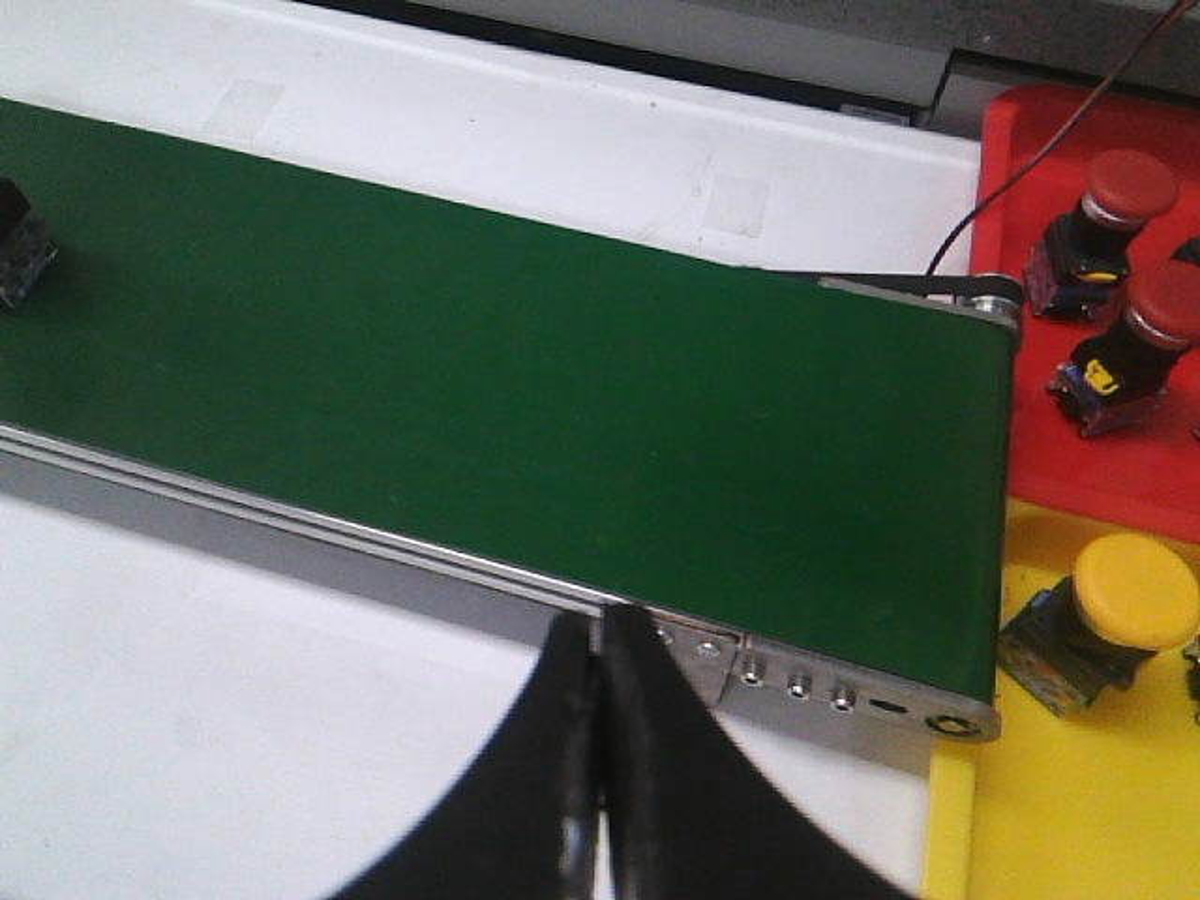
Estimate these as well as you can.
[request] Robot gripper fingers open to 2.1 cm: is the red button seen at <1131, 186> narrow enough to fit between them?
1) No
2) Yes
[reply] 1
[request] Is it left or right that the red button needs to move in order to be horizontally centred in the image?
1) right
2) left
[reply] 2
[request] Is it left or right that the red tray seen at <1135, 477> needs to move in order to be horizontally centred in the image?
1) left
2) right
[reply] 1
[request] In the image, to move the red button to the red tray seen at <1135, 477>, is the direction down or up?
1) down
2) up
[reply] 1
